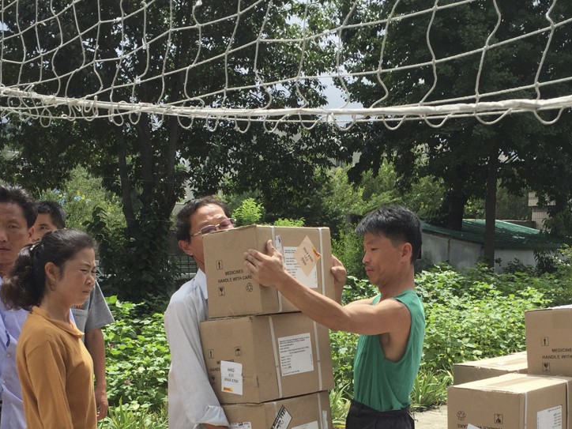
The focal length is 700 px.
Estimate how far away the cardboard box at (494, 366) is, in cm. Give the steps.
Opposite edges: (452, 374), (527, 361)
Actual span ≈ 30.9 cm
Span in pixels = √((527 − 452)² + (374 − 361)²) = 76 px
Depth = focal length × actual span ÷ span in pixels = 700 × 30.9 ÷ 76 = 284.6 cm
